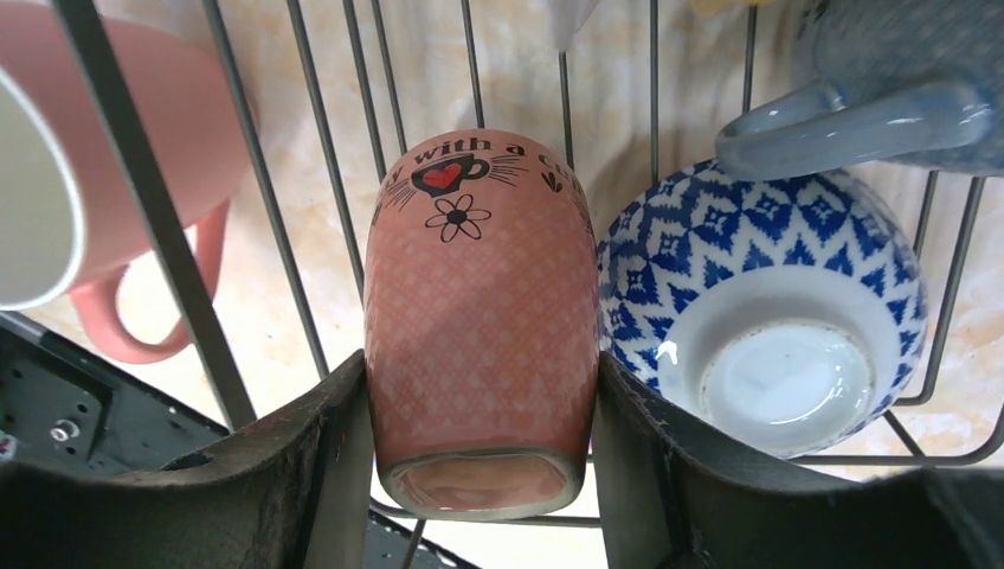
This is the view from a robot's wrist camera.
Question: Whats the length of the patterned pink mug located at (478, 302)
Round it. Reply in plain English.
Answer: Probably 0.10 metres.

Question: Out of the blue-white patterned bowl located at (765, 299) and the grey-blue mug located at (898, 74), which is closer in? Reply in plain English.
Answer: The grey-blue mug, I think.

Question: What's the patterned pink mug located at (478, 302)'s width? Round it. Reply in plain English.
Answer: 0.05 metres or so.

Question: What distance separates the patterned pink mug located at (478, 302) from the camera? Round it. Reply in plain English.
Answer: The depth is 0.11 metres.

